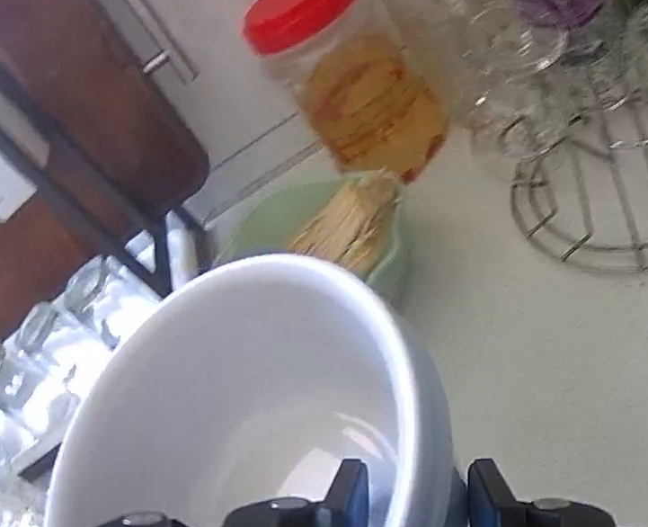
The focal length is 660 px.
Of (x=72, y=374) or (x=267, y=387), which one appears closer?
(x=267, y=387)

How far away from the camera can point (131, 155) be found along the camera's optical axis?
1.637 feet

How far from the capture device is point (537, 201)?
431 millimetres

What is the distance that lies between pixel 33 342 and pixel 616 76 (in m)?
0.495

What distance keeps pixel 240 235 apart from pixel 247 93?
0.145 m

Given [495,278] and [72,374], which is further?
[72,374]

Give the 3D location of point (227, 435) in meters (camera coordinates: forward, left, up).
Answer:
(0.183, 0.028, -0.048)

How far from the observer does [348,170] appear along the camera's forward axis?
527 millimetres

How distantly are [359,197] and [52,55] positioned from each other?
268 mm

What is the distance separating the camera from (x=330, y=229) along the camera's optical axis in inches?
15.60

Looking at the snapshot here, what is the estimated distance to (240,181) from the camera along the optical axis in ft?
2.040

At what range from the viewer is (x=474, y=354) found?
38.5 centimetres

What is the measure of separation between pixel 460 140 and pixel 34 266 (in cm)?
37.2

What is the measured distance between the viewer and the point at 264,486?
17.8 cm

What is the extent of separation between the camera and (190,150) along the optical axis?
1.655 ft

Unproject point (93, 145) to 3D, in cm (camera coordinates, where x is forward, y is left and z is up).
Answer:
(49.1, 18.0, 9.2)

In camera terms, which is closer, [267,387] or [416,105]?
[267,387]

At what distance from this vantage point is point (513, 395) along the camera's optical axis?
354 millimetres

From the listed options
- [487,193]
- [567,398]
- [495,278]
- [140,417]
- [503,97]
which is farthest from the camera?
[487,193]

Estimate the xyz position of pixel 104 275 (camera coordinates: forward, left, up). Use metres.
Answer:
(0.518, 0.178, -0.008)

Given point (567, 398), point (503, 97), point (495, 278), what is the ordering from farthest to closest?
point (495, 278) > point (503, 97) > point (567, 398)

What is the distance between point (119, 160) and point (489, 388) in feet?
1.064

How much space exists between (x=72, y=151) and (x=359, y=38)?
0.738ft
